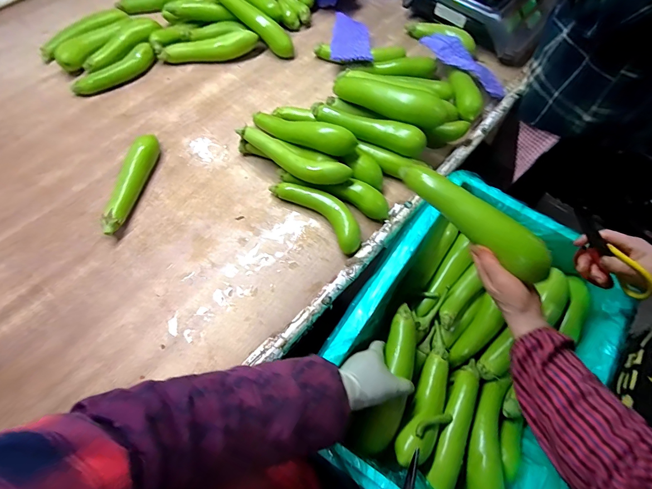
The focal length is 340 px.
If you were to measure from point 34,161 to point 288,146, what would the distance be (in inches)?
21.37

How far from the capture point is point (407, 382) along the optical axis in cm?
47.2

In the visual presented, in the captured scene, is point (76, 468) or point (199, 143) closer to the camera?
point (76, 468)

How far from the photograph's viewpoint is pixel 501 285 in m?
0.422

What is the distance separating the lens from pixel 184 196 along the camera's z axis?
0.665 meters

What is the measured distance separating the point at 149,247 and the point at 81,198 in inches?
7.52

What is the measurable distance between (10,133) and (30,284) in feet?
1.228

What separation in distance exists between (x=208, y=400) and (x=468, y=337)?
454mm

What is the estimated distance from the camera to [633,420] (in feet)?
1.111

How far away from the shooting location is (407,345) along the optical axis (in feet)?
1.748

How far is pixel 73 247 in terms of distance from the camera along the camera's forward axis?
0.610 metres

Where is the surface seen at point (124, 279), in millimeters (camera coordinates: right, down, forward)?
(-350, 61, 589)

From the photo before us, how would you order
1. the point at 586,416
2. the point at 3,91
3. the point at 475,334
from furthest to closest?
the point at 3,91 → the point at 475,334 → the point at 586,416

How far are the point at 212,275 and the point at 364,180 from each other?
0.331 metres

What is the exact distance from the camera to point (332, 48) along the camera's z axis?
31.44 inches

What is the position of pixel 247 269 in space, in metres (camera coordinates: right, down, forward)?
(-0.138, 0.044, 0.599)

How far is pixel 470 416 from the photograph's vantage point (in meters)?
0.510

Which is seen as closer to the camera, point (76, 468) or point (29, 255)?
point (76, 468)

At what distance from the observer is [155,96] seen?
78.9 cm

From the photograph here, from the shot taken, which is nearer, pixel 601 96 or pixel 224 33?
pixel 601 96

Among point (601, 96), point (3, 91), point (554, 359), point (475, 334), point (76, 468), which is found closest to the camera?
point (76, 468)

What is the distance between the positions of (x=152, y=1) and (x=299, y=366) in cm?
101.0

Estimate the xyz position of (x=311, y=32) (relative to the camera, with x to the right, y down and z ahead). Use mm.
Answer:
(-38, -566, 905)
